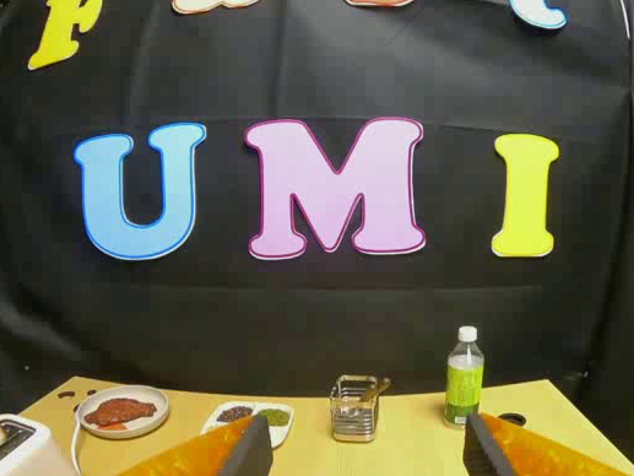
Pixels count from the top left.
How far is pixel (518, 120) from me, looking through this camera?
=> around 80.2 centimeters
Could you estimate how far pixel (616, 161) is from the camera?
=> around 80.6 centimeters
From this vantage point, how far off is pixel (118, 44)?
=> around 80.1 centimeters
What depth would a depth sensor at the camera report for pixel (558, 139)?
=> around 80.5 centimeters
Please report the distance between the lens and pixel (199, 277).
=> around 84.3 centimeters
Find out if pixel (440, 315) is farther than 50 centimeters from the camera
Reply YES or NO.
=> YES
I want to know how far pixel (70, 90) is from the camera.
=> around 81.3 centimeters
Determine the distance from pixel (558, 139) to pixel (199, 277).
=> around 90.1 centimeters
